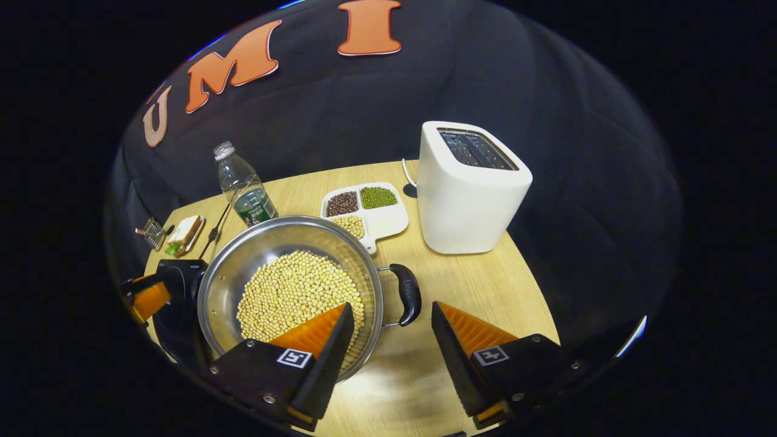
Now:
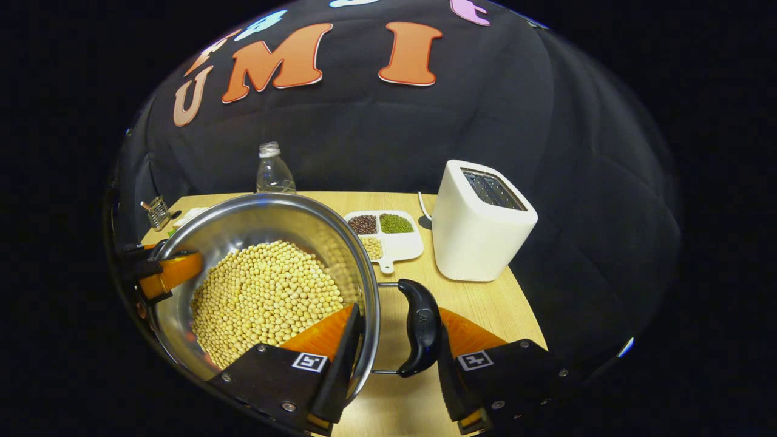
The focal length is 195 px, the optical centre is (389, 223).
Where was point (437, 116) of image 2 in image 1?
[407, 82]
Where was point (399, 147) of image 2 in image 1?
[373, 117]
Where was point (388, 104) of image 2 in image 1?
[354, 77]
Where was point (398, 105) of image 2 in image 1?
[365, 77]
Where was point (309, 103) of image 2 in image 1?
[274, 92]
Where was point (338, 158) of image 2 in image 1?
[315, 137]
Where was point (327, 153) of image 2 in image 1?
[303, 135]
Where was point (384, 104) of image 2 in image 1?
[350, 78]
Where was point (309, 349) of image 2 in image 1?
on the gripper
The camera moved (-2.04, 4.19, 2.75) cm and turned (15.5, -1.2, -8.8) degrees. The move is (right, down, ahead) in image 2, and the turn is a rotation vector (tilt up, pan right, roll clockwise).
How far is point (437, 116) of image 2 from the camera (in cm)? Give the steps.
Same point in image 1: (407, 82)
Lens distortion: too large to triangulate
Depth ≈ 44.5 cm
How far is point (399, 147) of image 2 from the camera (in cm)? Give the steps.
Same point in image 1: (373, 117)
Lens distortion: too large to triangulate
Depth ≈ 50.0 cm
